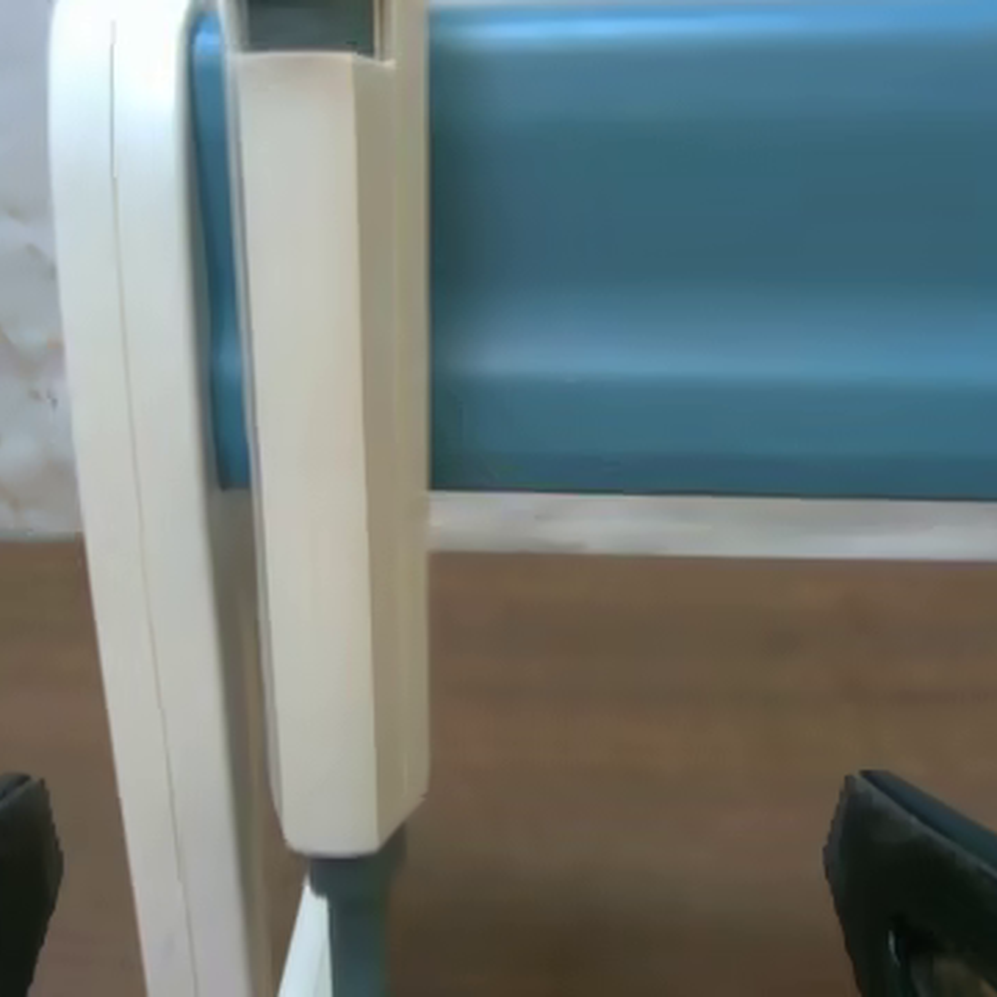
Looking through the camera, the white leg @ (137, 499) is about 0.141 m away.
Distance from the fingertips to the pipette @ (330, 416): 0.048 m.
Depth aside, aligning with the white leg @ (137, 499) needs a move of 0.049 m to the left and 0.008 m up.
